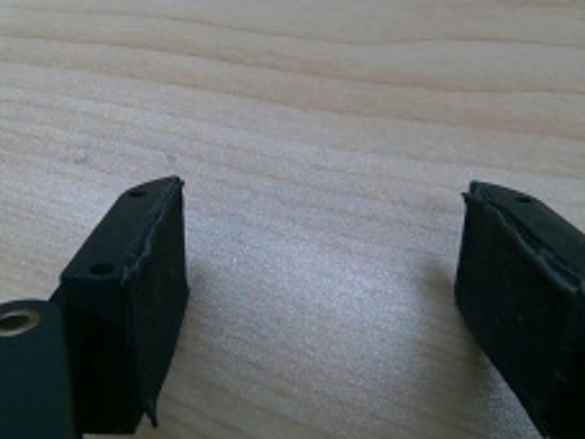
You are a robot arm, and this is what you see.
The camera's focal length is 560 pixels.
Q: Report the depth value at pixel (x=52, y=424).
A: Around 5.0 cm.
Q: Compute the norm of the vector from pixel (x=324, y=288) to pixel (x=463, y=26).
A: Around 8.2 cm.
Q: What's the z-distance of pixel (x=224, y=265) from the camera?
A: Around 11.1 cm.
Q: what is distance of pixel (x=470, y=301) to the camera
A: Around 9.9 cm.
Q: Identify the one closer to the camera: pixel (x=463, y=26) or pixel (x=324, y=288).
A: Pixel (x=324, y=288).
